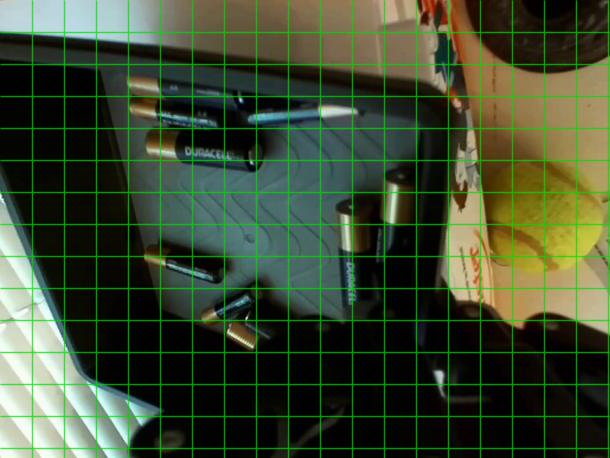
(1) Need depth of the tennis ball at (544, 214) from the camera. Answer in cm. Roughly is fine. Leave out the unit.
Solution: 23
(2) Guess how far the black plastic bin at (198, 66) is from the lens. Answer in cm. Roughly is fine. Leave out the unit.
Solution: 12
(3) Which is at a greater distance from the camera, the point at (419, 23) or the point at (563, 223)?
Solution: point at (563, 223)
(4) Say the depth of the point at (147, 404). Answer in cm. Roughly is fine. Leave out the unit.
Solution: 23
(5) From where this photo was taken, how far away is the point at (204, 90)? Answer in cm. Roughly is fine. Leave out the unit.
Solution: 16
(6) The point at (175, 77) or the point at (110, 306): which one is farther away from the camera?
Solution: point at (110, 306)
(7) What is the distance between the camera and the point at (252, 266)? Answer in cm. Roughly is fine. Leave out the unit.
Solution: 22
